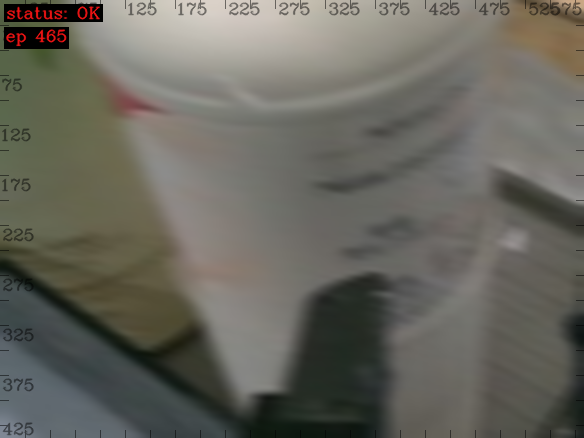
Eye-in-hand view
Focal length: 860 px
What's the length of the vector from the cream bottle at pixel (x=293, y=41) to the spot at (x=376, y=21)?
~9 millimetres
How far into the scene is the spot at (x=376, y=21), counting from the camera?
~94 millimetres
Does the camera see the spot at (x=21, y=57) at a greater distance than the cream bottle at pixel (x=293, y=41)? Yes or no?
yes
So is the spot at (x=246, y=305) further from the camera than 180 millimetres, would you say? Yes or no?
no
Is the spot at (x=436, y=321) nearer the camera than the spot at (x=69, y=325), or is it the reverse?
the spot at (x=436, y=321)
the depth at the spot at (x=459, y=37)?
~99 millimetres
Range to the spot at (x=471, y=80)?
~105 millimetres
